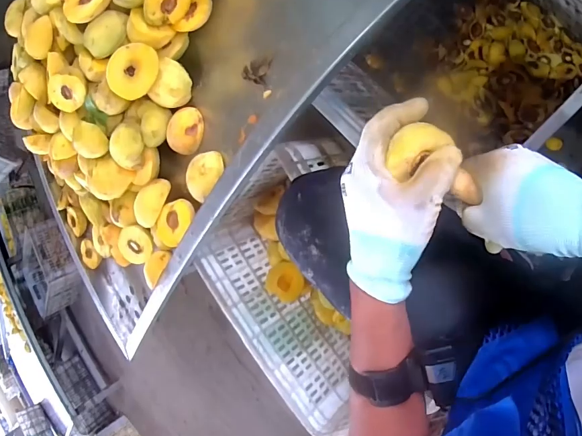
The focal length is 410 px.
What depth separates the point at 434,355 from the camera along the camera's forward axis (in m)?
0.321

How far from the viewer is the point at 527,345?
1.055 feet

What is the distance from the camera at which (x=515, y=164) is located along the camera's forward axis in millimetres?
264

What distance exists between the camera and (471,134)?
66.5 cm

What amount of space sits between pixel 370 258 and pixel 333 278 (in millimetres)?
117

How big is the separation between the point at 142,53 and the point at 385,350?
46.3 cm

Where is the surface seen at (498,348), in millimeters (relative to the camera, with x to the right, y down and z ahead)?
(197, 126, 347)

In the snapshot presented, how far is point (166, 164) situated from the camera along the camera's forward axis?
0.662 meters

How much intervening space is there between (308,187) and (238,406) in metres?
1.279

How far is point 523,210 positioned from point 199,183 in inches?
16.11

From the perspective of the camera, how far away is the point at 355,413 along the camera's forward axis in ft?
1.119

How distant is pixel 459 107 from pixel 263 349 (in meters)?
0.612

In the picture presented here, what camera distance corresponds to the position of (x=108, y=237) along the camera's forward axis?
2.378 ft

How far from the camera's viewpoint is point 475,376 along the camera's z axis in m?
0.357

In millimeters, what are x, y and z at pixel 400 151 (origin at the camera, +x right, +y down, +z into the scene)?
(83, -52, 308)

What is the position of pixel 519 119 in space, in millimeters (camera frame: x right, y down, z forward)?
(359, -172, 584)

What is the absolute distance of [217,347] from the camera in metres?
1.417
